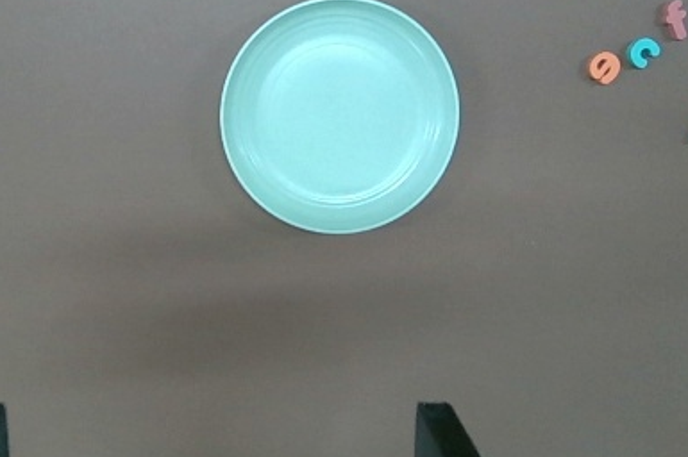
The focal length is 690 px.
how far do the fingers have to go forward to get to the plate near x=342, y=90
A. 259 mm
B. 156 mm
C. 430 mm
C

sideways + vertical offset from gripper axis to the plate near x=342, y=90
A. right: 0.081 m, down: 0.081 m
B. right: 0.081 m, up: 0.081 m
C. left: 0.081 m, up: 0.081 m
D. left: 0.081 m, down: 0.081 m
B

